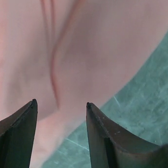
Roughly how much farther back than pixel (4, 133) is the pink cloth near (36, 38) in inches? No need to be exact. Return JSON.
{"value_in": 4}
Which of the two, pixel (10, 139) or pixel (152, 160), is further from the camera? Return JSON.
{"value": "pixel (10, 139)"}
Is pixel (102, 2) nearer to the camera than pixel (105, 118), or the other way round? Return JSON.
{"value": "pixel (105, 118)"}
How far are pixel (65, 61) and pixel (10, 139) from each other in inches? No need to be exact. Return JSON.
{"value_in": 5}
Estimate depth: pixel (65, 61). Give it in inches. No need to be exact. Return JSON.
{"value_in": 8}
